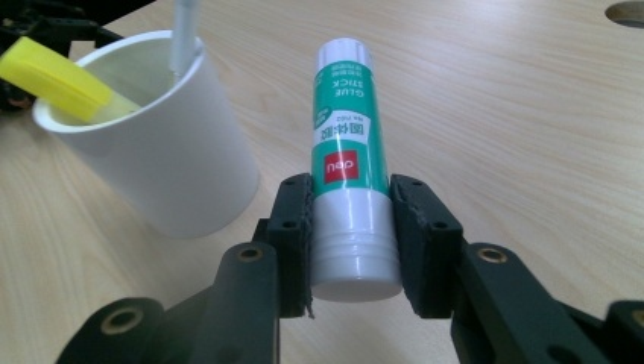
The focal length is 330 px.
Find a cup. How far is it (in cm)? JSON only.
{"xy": [166, 160], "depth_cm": 15.8}
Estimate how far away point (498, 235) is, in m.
0.177
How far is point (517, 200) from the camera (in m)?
0.189
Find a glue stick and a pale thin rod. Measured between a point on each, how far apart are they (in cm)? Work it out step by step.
Glue stick: at (347, 155), depth ≈ 9.9 cm
Pale thin rod: at (183, 35), depth ≈ 15.5 cm
Offset in the image plane ≈ 9.5 cm
Depth offset = 15.5 - 9.9 = 5.6 cm
Distance = sqrt(offset in the image plane^2 + depth offset^2) = sqrt(9.5^2 + 5.6^2) = 11.0 cm
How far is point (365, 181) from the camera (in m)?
0.095
